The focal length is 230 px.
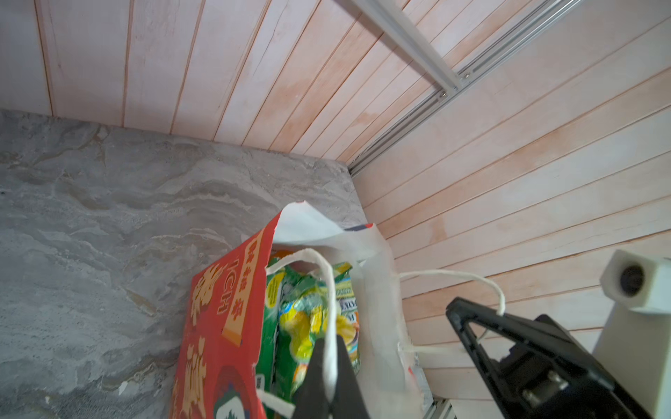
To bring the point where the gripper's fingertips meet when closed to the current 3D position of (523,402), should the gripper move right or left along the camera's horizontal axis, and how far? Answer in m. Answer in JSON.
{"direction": "right", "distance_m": 0.133}

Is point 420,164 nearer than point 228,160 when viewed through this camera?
No

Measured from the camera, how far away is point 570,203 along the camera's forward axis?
50.1cm

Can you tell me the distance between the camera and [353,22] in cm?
39.8

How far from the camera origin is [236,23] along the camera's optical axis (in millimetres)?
335

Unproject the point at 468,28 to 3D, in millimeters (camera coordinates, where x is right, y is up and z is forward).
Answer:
(291, 366, 488)

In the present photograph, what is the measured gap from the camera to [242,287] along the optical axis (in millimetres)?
185

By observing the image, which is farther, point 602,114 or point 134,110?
point 602,114

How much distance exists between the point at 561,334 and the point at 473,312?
0.063 metres

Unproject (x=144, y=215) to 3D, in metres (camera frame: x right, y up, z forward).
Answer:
(-0.293, 0.001, 0.374)

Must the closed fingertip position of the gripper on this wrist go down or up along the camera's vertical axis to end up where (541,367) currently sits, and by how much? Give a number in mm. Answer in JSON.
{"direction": "down", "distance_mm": 45}

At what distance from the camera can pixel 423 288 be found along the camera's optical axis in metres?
0.726

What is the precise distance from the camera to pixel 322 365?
3.01 inches

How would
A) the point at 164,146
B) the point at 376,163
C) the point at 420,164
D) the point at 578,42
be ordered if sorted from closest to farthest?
the point at 164,146 → the point at 578,42 → the point at 420,164 → the point at 376,163

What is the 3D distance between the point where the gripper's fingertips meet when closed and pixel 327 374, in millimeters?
22

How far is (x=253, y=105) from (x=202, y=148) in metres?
0.133

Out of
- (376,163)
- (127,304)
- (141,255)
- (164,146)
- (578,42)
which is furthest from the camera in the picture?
(376,163)

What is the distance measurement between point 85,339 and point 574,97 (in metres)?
0.904

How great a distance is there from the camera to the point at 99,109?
364 millimetres

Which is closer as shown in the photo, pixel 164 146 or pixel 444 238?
pixel 164 146

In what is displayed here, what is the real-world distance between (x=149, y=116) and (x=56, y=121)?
114 millimetres

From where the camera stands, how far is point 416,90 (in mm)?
618

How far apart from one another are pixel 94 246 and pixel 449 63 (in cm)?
75.8

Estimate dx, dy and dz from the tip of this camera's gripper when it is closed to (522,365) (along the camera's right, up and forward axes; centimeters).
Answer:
(14.1, -5.0, 7.5)

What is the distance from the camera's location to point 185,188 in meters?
0.430

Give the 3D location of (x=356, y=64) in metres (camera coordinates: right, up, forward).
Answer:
(0.056, 0.288, 0.475)

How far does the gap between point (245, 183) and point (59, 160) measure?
27.0cm
